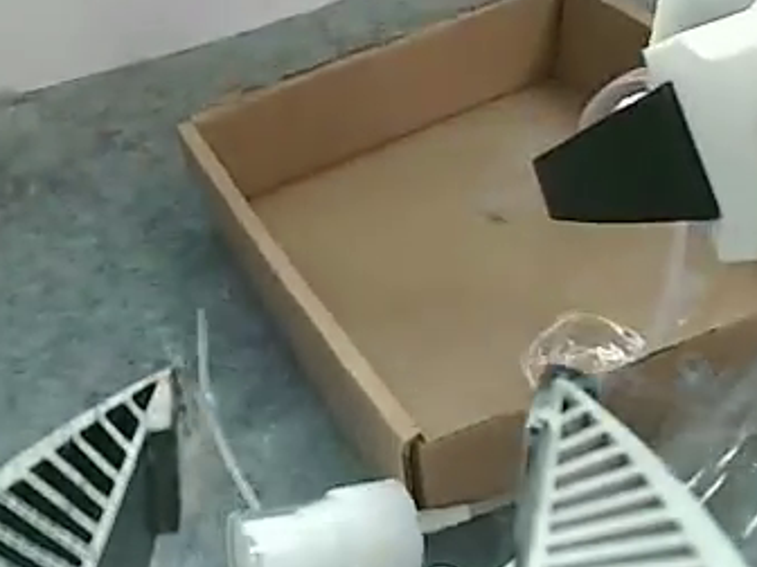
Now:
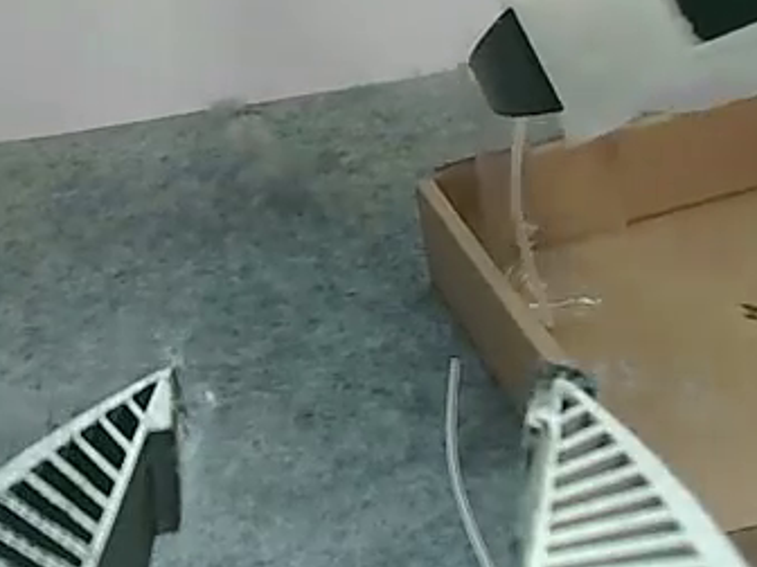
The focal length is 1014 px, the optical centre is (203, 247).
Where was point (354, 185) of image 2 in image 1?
[131, 162]
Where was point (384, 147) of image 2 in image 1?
[158, 121]
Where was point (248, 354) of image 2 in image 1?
[33, 343]
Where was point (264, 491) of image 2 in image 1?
hidden
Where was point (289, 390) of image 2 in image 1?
[75, 374]
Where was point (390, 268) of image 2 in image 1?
[169, 240]
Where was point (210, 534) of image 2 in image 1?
hidden
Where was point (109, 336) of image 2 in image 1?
out of view
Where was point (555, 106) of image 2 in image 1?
moved
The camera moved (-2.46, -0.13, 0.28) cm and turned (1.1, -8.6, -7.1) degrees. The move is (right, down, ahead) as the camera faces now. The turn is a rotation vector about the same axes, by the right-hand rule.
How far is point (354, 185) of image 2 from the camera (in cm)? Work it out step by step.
Same point in image 1: (131, 162)
Lens distortion: small
With the camera's turn undone = (131, 162) rotated by (-1.1, 8.6, 7.1) degrees = (293, 183)
Shift in x = 293 - 354 = -61 px
Pixels from centre = 293 - 203 = 90 px
Depth = (focal length * move right - pixels from centre * move ahead) / shift = (1014 * (-2.46) - 90 * 0.28) / (-61) = (-2494.44 - 25.2) / (-61) = -2519.64 / (-61) = 41.3 cm
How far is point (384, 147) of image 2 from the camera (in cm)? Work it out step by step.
Same point in image 1: (158, 121)
Lens distortion: small
With the camera's turn undone = (158, 121) rotated by (-1.1, 8.6, 7.1) degrees = (325, 145)
Shift in x = 325 - 384 = -59 px
Pixels from centre = 325 - 203 = 122 px
Depth = (focal length * move right - pixels from centre * move ahead) / shift = (1014 * (-2.46) - 122 * 0.28) / (-59) = (-2494.44 - 34.16) / (-59) = -2528.6 / (-59) = 42.9 cm
